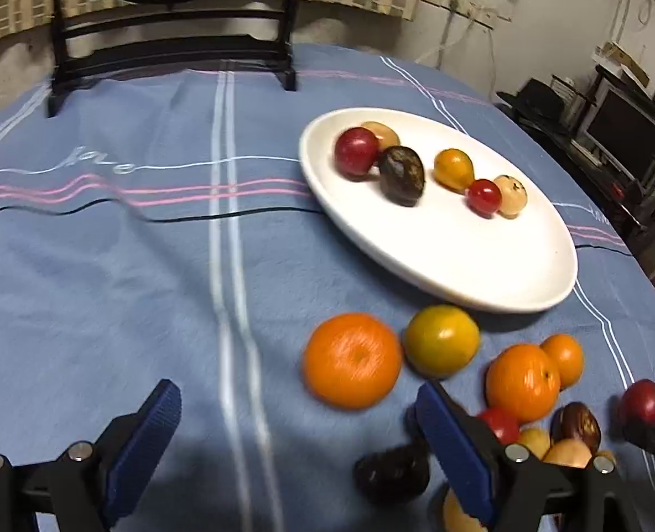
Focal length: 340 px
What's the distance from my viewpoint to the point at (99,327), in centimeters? roughly 14.8 centimeters
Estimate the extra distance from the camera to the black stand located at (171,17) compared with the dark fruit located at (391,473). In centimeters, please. roughly 22.6 centimeters
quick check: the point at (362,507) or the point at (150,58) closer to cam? the point at (362,507)
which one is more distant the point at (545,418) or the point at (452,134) the point at (452,134)
